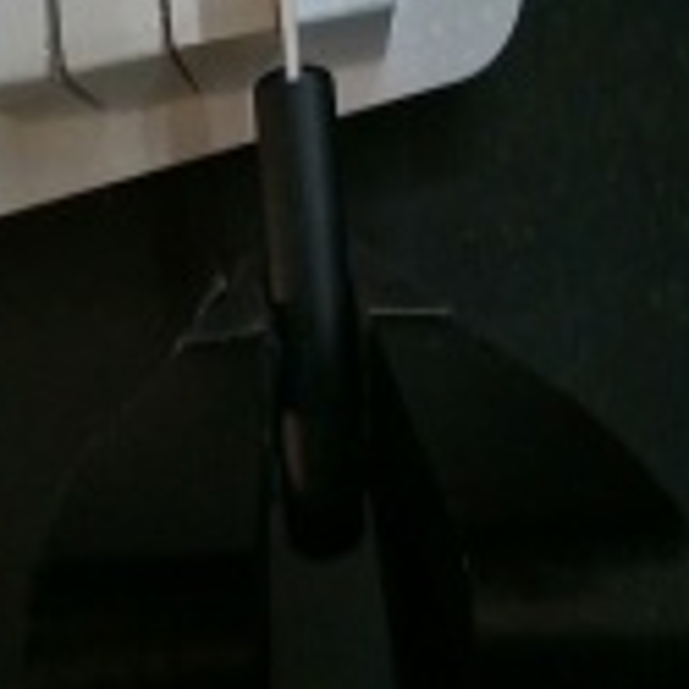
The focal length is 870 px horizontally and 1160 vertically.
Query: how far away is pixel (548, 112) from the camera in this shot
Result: 23.7cm
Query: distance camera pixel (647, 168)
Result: 23.7cm
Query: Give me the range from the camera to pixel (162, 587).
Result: 7.3cm
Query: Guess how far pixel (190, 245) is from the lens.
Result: 24.0cm
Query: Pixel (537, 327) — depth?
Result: 23.8cm
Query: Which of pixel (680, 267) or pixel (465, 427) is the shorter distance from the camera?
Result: Pixel (465, 427)
